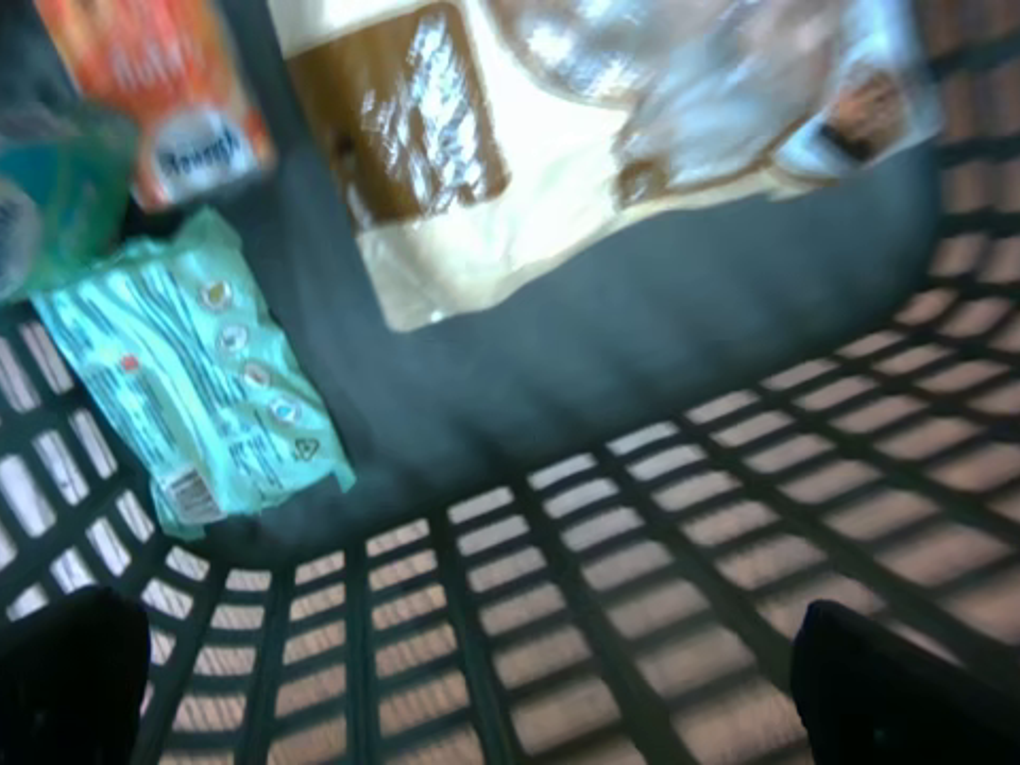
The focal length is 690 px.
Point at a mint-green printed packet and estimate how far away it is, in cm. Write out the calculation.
Location: (171, 341)
Edge pixels: (124, 247), (259, 510)
Apparent size = √((259 - 124)² + (510 - 247)²) = 296 px
True size ≈ 11.2 cm
Depth = focal length · true size / apparent size = 690 · 11.2 / 296 = 26.1 cm
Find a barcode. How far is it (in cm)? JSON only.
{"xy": [190, 491], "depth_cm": 26.6}
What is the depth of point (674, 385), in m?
0.305
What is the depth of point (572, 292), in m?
0.293
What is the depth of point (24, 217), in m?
0.197
